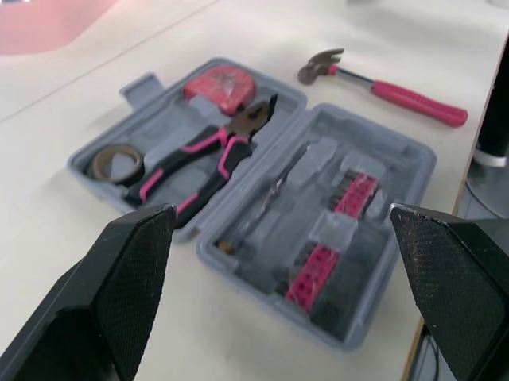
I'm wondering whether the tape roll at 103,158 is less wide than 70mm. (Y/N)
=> Y.
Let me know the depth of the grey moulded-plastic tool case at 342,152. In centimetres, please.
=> 28.1
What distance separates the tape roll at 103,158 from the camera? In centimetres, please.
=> 25.8
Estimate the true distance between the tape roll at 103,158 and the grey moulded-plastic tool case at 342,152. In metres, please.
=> 0.206
